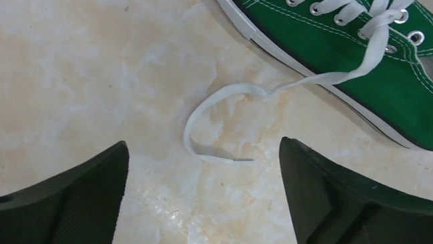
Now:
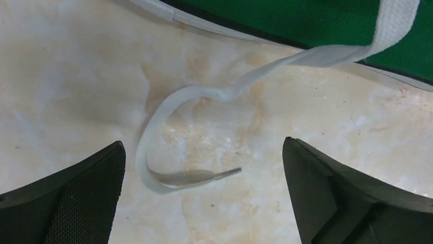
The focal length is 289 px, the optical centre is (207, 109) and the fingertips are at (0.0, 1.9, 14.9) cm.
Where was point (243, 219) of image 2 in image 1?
[240, 206]
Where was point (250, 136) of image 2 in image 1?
[268, 136]
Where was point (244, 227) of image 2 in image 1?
[238, 215]
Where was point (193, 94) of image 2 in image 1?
[243, 88]
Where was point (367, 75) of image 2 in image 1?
[355, 120]
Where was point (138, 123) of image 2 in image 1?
[197, 98]
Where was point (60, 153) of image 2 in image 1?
[136, 100]
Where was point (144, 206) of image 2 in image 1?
[172, 166]
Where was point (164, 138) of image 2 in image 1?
[210, 115]
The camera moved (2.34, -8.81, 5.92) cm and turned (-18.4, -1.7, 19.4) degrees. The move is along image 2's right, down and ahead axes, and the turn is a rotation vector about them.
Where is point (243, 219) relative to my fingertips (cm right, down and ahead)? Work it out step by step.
In image 1: (240, 206)
Lens distortion: small
Corrected for the turn = (240, 206) rotated by (18.4, 1.7, -19.4) degrees = (261, 95)
Disparity in y = 95 − 219 = -124 px
Pixels from centre = 95 − 109 = -14 px
Depth = (focal length × move down − pixels from centre × move ahead) / disparity = (289 × (-8.81) − (-14) × 5.92) / (-124) = (-2546.09 − (-82.88)) / (-124) = -2463.21 / (-124) = 19.9 cm
Right of the camera = (x − centre x) × depth / focal length = (243 − 207) × 19.9 / 289 = 2.5 cm
Down from the camera = (y − centre y) × depth / focal length = (219 − 109) × 19.9 / 289 = 7.6 cm
Offset = (right, down, depth) − fingertips = (2.5, 7.6, 19.9) − (0.0, 1.9, 14.9) = (2.5, 5.7, 5.0) cm
Between the fingers? no
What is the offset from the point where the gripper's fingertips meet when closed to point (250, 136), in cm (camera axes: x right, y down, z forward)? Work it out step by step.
In image 1: (268, 136)
Lens distortion: small
Corrected for the turn = (268, 136) rotated by (18.4, 1.7, -19.4) degrees = (269, 19)
Disparity in y = 19 − 136 = -117 px
Pixels from centre = 19 − 109 = -90 px
Depth = (focal length × move down − pixels from centre × move ahead) / disparity = (289 × (-8.81) − (-90) × 5.92) / (-117) = (-2546.09 − (-532.8)) / (-117) = -2013.29 / (-117) = 17.2 cm
Right of the camera = (x − centre x) × depth / focal length = (250 − 207) × 17.2 / 289 = 2.6 cm
Down from the camera = (y − centre y) × depth / focal length = (136 − 109) × 17.2 / 289 = 1.6 cm
Offset = (right, down, depth) − fingertips = (2.6, 1.6, 17.2) − (0.0, 1.9, 14.9) = (2.6, -0.3, 2.3) cm
Between the fingers? no
